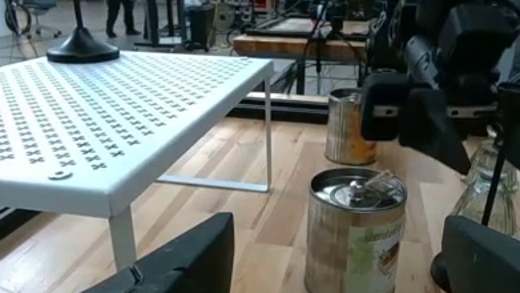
Hey, is the hand aimed at the tin can located at <355, 223> to within about 4cm?
No

In gripper-forward terms, how far away is the tin can located at <355, 223> from the tips?
About 17.3cm

What lateral and vertical jog brings the TCP onto the line toward the black candlestick located at <80, 51>?
Left 23.6cm; up 1.8cm

55cm forward along the gripper axis — would that still leave it short of the black candlestick located at <80, 51>?
No

